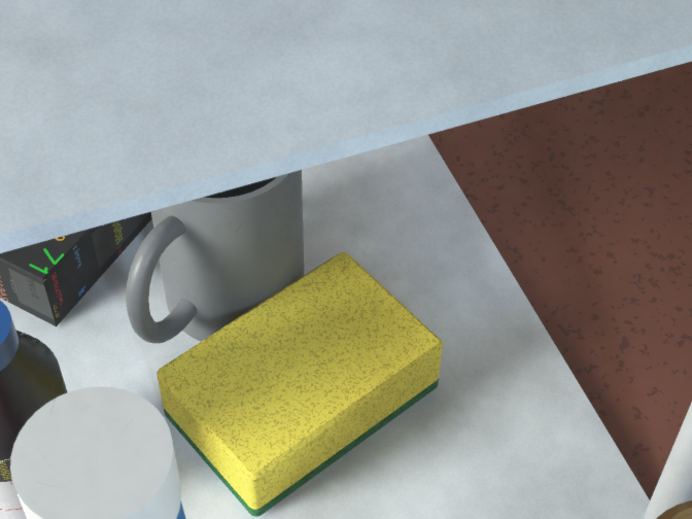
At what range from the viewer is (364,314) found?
57.2 cm

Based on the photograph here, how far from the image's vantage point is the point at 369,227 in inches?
25.69

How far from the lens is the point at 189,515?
54.6 centimetres

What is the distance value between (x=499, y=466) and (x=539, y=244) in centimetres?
14.0

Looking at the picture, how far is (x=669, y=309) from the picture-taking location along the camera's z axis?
628 millimetres

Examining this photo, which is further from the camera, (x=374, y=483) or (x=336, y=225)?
(x=336, y=225)

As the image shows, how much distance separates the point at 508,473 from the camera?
1.842 ft

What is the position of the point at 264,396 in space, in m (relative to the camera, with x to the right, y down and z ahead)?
(-0.036, 0.060, 0.543)

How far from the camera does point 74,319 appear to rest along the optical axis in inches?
24.11

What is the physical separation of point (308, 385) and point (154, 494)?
1.065 feet

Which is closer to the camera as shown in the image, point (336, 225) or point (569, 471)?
point (569, 471)

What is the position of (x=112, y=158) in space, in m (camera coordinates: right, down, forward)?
(-0.053, -0.023, 0.280)

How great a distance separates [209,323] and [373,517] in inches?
4.77

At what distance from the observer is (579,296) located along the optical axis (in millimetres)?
632

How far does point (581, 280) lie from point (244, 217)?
19.9 cm

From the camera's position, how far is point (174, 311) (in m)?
0.580

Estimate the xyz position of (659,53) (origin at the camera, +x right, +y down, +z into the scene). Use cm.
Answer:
(7.6, -5.0, 30.4)

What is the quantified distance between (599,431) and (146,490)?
1.265 feet

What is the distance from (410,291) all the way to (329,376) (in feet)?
0.304

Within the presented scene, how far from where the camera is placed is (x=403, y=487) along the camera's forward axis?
556 millimetres
